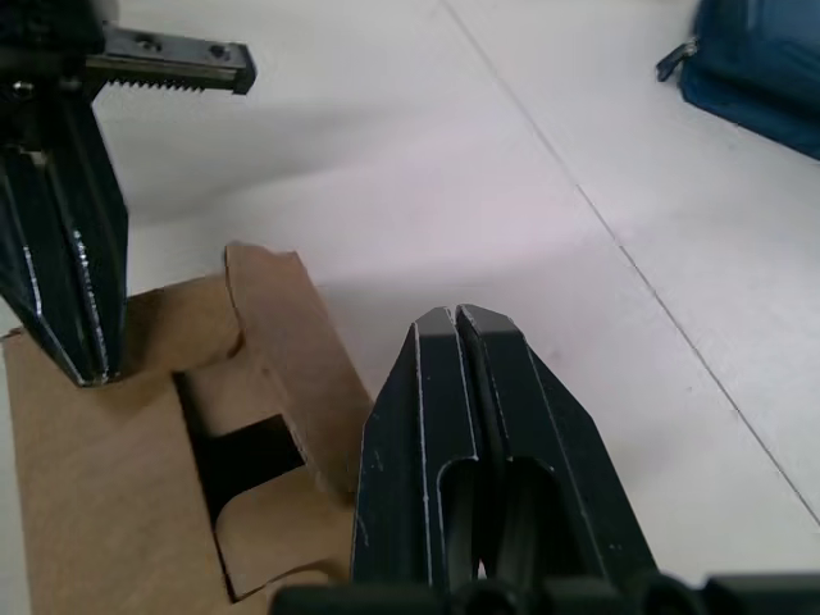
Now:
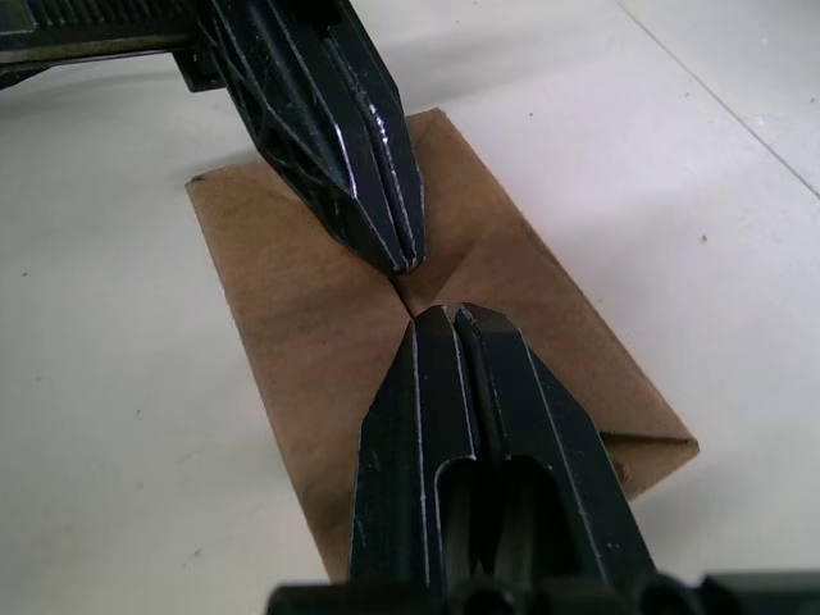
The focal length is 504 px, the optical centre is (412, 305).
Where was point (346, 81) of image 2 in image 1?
moved
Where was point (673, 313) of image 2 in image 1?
hidden
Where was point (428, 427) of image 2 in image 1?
on the gripper
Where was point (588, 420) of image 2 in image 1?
on the gripper
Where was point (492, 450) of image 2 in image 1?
on the gripper
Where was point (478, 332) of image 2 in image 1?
on the gripper
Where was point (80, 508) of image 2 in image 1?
out of view
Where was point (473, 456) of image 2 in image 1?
on the gripper
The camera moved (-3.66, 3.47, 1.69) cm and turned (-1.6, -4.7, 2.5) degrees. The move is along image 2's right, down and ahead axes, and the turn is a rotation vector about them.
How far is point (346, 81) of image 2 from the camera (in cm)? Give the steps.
Match in image 1: it moved, so can't triangulate
Depth ≈ 9.9 cm
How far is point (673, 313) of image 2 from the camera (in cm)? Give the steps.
Match in image 1: hidden, so can't triangulate
Depth ≈ 17.2 cm
